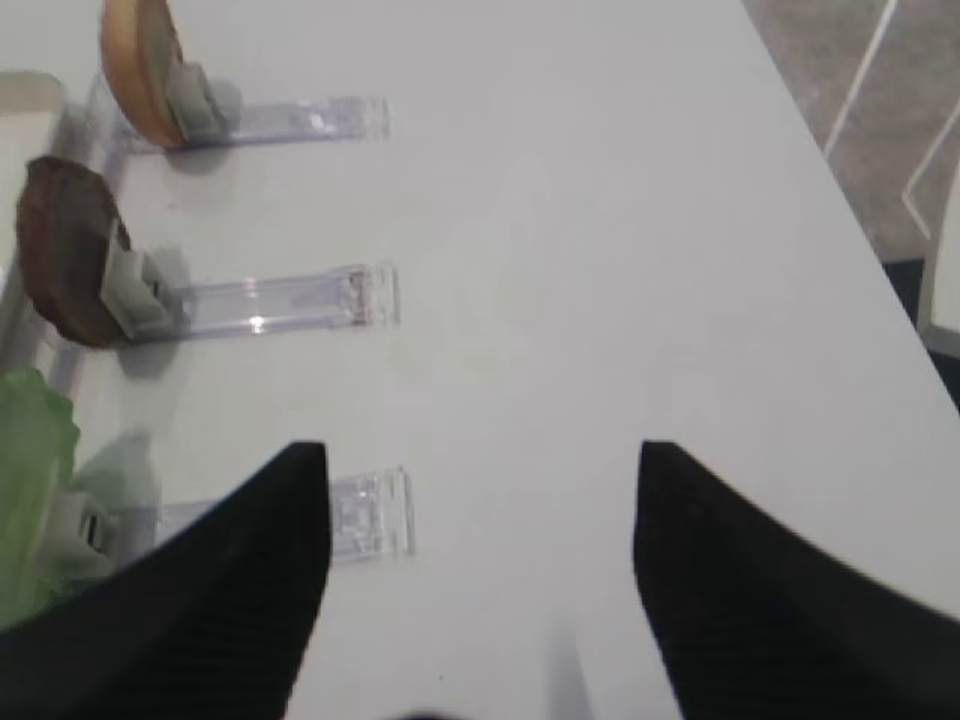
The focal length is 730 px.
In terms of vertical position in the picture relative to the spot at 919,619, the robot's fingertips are further up.
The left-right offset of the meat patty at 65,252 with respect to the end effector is 0.176m to the left.
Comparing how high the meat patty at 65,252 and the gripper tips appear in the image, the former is higher.
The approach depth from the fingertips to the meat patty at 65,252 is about 0.201m.
